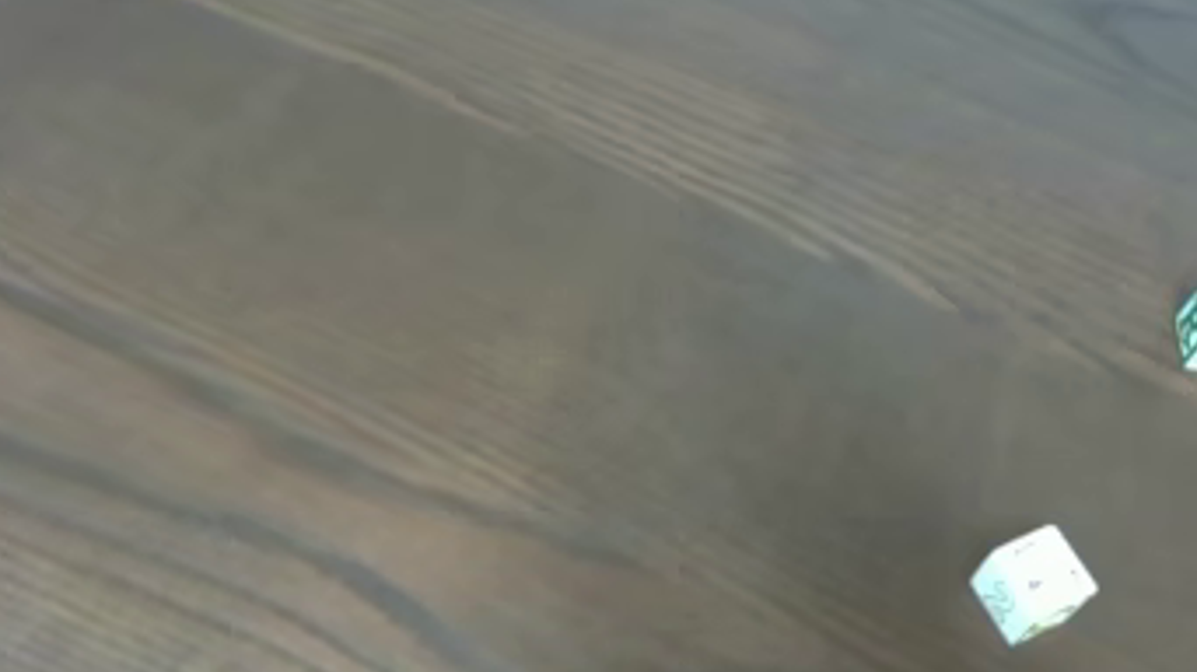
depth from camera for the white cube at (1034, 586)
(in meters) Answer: about 0.425 m
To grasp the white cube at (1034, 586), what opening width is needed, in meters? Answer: about 0.040 m
